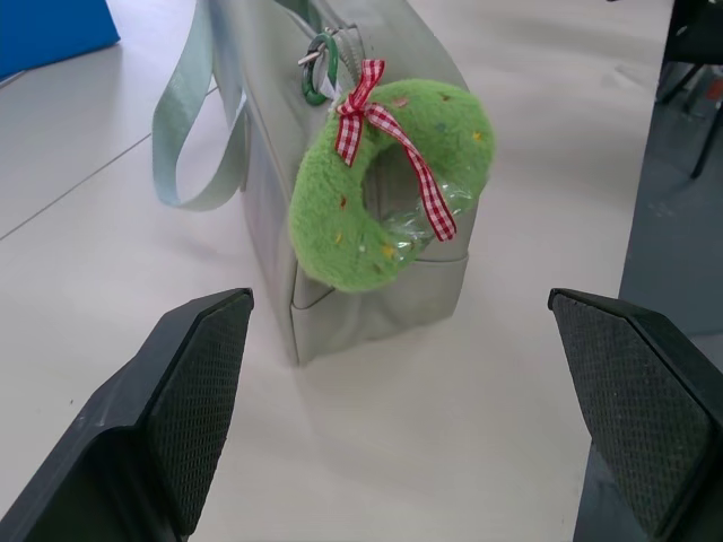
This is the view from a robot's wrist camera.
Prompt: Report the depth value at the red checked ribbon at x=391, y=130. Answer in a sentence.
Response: From where the picture was taken, the red checked ribbon at x=391, y=130 is about 0.135 m away.

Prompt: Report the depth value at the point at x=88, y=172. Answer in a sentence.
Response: From where the picture was taken, the point at x=88, y=172 is about 0.342 m away.

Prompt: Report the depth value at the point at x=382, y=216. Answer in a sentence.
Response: From where the picture was taken, the point at x=382, y=216 is about 0.159 m away.

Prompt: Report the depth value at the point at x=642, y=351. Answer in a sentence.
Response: From where the picture was taken, the point at x=642, y=351 is about 0.072 m away.

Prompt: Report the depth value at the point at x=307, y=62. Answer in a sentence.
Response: From where the picture was taken, the point at x=307, y=62 is about 0.164 m away.

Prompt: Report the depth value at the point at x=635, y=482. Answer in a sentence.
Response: From where the picture was taken, the point at x=635, y=482 is about 0.071 m away.

